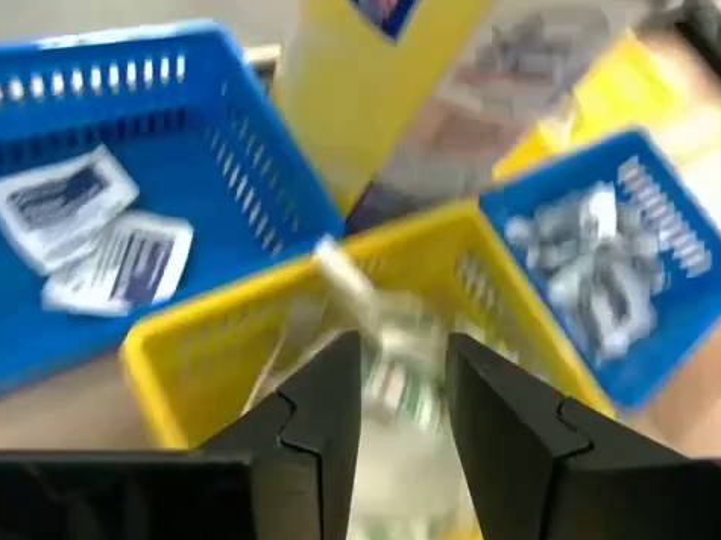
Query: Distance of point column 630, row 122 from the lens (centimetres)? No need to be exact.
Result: 36 cm
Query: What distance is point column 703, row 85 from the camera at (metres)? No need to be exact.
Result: 0.49 m
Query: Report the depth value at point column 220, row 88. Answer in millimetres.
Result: 219 mm
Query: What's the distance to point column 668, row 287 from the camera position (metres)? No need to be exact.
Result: 0.30 m
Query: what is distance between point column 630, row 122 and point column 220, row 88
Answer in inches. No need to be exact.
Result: 12 in
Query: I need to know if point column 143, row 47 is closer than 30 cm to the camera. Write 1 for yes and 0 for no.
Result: 1
